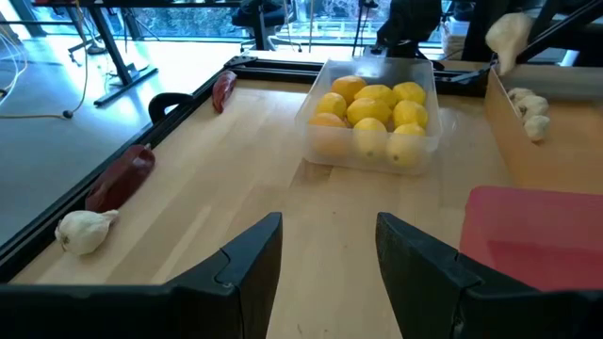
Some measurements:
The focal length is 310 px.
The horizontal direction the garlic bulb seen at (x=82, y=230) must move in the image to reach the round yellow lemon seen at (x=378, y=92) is right.
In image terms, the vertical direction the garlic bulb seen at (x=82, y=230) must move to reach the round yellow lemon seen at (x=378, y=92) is up.
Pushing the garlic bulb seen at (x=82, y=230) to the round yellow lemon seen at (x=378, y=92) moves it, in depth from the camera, farther
